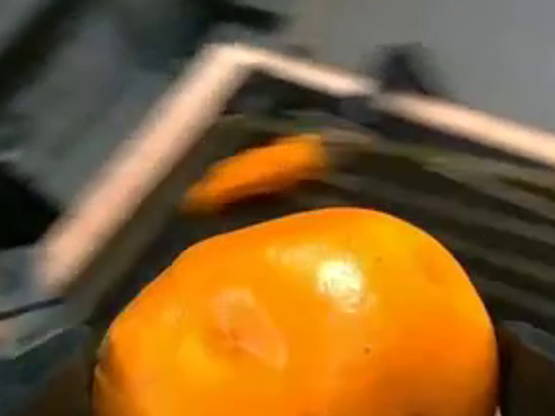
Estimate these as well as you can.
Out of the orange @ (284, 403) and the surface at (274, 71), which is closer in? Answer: The orange @ (284, 403)
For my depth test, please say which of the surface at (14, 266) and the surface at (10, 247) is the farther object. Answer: The surface at (10, 247)
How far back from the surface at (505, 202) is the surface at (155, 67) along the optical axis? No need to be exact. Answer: About 231 centimeters
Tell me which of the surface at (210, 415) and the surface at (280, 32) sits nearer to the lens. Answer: The surface at (210, 415)
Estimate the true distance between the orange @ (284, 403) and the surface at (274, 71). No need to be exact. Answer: About 54 centimeters
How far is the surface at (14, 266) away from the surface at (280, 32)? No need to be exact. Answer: About 185 centimeters
